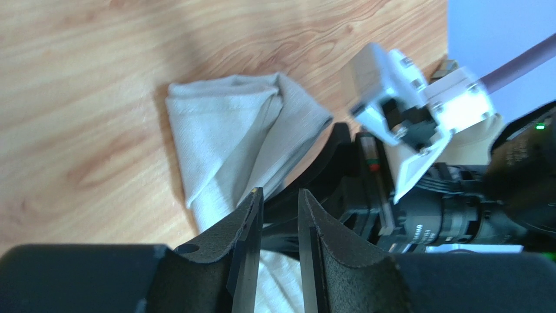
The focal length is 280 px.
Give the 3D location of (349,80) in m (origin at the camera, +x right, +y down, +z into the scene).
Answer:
(0.033, -0.039, 0.140)

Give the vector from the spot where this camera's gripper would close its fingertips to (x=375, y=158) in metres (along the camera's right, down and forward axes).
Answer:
(0.058, -0.020, 0.024)

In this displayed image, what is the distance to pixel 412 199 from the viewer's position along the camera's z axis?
175 mm

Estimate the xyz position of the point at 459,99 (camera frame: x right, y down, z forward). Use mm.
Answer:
(87, -29, 136)

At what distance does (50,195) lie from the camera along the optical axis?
0.162 m

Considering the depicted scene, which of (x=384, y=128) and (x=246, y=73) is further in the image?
(x=246, y=73)

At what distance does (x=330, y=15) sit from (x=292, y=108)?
4.82 inches

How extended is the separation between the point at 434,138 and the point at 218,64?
159mm

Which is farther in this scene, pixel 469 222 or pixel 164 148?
pixel 164 148

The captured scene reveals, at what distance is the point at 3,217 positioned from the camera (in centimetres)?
15.1

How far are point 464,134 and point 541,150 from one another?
1.064 ft

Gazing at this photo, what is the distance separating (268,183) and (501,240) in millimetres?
162

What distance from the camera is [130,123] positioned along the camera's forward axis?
18.3 cm

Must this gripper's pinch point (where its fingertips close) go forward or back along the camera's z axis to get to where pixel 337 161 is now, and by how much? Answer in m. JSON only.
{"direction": "forward", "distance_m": 0.041}

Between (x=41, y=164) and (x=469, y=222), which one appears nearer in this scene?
(x=41, y=164)

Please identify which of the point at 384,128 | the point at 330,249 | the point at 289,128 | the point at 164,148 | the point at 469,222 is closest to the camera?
the point at 330,249

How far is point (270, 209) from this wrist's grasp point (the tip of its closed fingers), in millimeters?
76

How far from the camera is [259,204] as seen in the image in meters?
0.119

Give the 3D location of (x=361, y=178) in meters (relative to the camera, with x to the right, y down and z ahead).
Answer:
(0.046, 0.011, 0.166)

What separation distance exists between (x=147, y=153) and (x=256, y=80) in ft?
0.342

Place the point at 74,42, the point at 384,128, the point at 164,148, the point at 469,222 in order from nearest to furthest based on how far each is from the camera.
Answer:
the point at 384,128
the point at 74,42
the point at 469,222
the point at 164,148

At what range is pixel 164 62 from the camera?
0.189 m

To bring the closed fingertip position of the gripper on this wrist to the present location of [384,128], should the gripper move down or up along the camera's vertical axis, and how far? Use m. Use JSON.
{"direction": "up", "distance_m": 0.033}

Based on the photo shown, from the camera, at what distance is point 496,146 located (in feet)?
0.567

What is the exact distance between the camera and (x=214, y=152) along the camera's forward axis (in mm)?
218

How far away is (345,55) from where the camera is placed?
31.1 cm

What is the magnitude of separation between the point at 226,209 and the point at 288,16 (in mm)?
177
